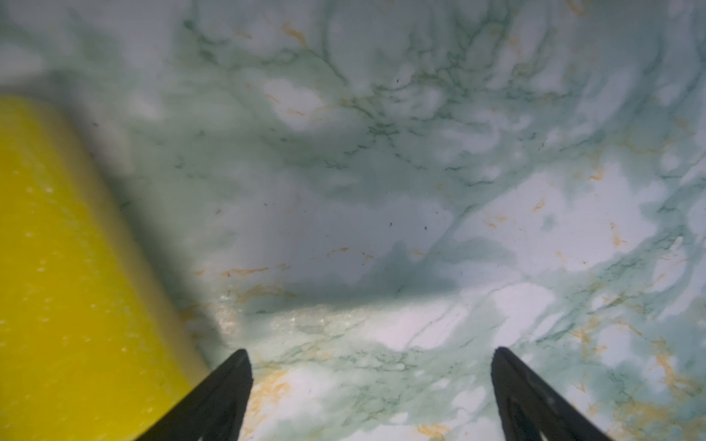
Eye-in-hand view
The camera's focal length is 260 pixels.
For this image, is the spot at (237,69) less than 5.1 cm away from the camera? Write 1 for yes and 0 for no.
0
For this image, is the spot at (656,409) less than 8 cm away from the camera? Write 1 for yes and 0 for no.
0
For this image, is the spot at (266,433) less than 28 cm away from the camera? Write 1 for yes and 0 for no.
1
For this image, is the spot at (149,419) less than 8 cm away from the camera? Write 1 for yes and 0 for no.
0
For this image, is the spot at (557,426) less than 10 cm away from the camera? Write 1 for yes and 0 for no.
1
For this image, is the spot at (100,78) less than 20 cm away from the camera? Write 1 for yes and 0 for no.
1
